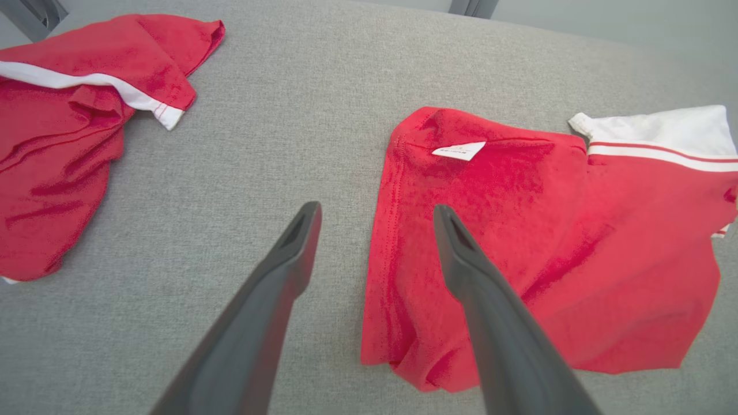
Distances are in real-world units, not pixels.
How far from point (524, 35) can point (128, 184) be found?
1.570 feet

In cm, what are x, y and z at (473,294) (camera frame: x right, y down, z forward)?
(2.7, 2.4, 7.1)

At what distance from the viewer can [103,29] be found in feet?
0.757

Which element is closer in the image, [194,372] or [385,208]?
[194,372]

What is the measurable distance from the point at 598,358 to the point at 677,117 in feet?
0.807

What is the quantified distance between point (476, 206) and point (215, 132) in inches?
8.63

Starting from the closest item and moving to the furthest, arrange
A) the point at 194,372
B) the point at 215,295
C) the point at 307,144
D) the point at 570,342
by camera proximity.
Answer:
1. the point at 194,372
2. the point at 570,342
3. the point at 215,295
4. the point at 307,144

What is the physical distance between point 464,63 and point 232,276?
0.320 m

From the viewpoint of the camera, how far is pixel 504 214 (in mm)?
176

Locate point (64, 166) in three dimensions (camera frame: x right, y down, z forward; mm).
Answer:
(-204, -22, 179)

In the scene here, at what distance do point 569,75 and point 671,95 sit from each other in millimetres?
171

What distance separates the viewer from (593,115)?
310 mm

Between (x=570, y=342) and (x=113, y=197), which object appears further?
(x=113, y=197)

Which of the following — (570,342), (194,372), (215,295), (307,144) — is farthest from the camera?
(307,144)

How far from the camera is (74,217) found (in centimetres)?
18.6

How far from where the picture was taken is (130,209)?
208 millimetres

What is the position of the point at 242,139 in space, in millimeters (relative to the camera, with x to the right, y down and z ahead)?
(-108, -52, 240)

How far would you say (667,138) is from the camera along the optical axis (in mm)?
250

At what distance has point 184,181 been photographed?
221 millimetres

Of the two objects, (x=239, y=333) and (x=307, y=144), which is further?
(x=307, y=144)

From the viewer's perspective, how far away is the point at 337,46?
30.1cm

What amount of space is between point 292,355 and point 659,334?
27.0cm

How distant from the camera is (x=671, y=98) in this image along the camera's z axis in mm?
358
